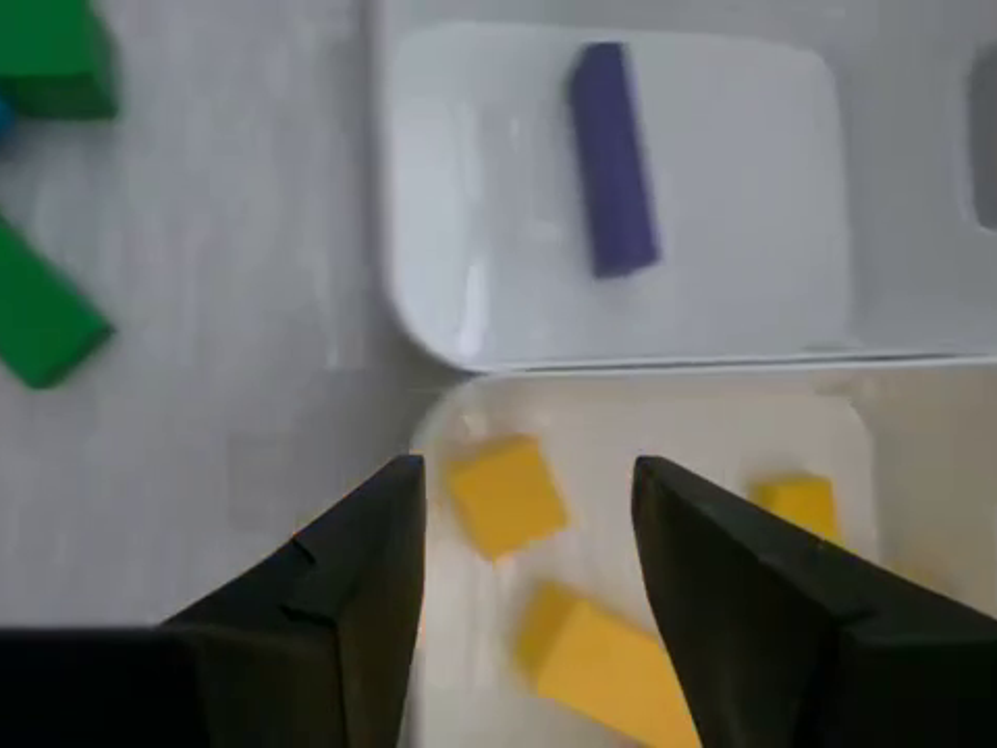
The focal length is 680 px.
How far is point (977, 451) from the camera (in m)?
0.222
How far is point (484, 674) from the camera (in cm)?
23.2
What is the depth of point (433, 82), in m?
0.245
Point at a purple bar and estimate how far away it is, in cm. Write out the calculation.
Position in the image: (613, 161)
Opposite edges: (592, 43), (628, 273)
Size in the image = √((628 - 592)² + (273 - 43)²) = 233 px
Real size ≈ 8.5 cm
Depth = focal length × real size / size in the image = 680 × 8.5 / 233 = 24.8 cm
